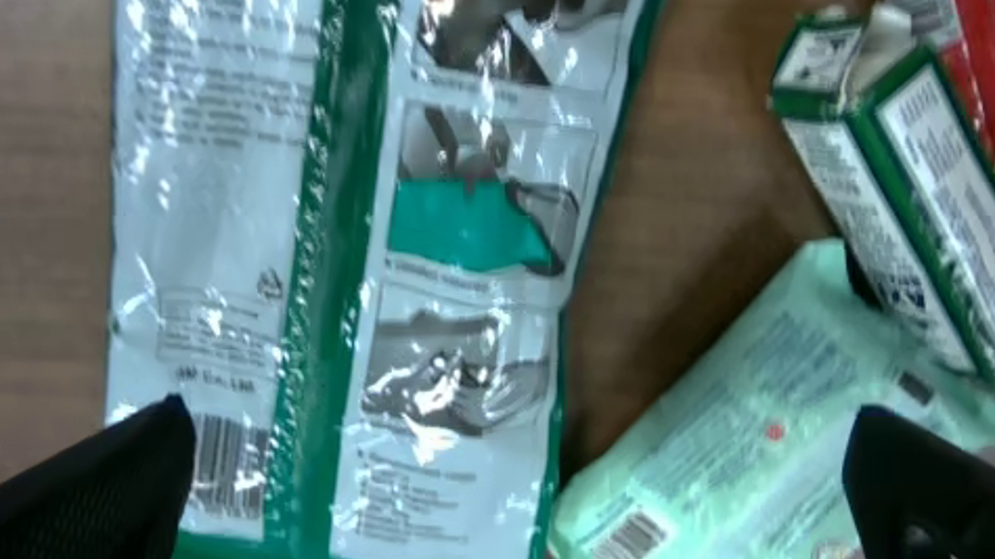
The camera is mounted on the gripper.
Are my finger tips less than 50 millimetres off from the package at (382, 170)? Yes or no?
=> No
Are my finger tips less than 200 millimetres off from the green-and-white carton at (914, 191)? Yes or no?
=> Yes
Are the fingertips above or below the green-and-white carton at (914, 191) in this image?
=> Below
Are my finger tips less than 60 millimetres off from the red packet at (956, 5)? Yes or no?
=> No
